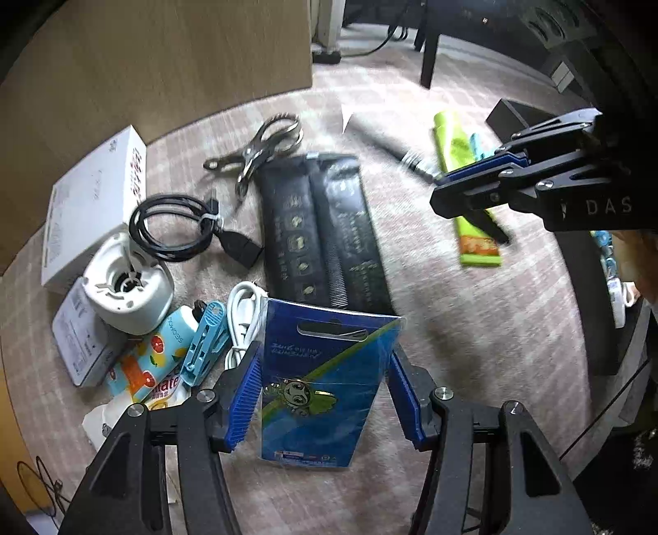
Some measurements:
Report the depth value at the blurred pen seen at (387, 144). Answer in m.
I'd estimate 0.202 m.
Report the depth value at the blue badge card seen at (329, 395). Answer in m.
I'd say 0.103 m.
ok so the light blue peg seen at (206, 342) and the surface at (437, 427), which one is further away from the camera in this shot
My answer is the light blue peg seen at (206, 342).
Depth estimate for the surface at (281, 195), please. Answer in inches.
Looks like 6.6 in.
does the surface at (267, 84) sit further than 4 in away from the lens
Yes
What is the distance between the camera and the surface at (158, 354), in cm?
Roughly 12.7 cm from the viewpoint.
